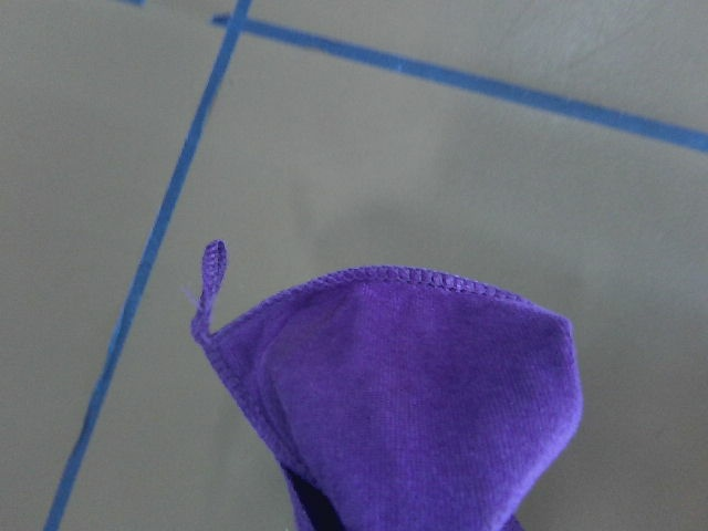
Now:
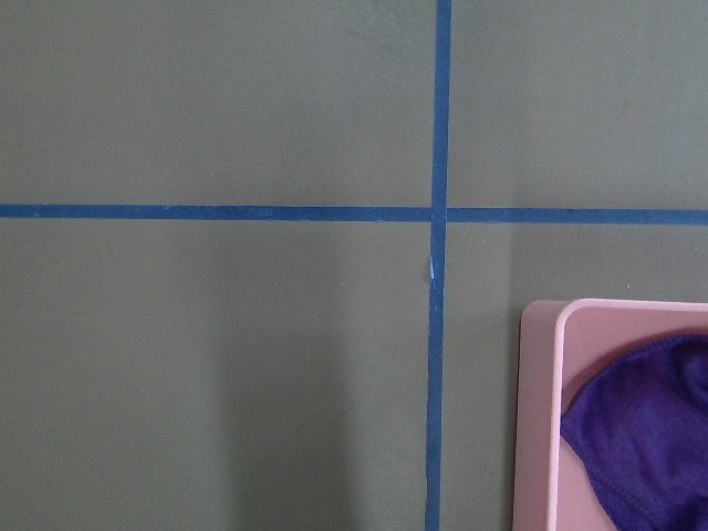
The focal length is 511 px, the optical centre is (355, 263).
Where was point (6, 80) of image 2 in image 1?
out of view
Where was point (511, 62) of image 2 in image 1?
out of view
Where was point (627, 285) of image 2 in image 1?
out of view
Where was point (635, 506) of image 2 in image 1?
out of view
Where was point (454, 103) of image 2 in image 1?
out of view
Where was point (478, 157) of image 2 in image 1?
out of view
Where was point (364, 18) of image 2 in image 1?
out of view
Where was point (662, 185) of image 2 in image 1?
out of view
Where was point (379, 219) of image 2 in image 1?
out of view
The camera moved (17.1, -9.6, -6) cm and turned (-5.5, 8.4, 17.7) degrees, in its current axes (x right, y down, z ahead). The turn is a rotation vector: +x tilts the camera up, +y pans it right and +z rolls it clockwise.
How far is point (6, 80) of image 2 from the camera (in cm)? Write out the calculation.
Match in image 1: out of view, so can't triangulate
Estimated depth ≈ 37.0 cm
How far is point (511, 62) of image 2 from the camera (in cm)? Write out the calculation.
Match in image 1: out of view, so can't triangulate
Estimated depth ≈ 34.7 cm
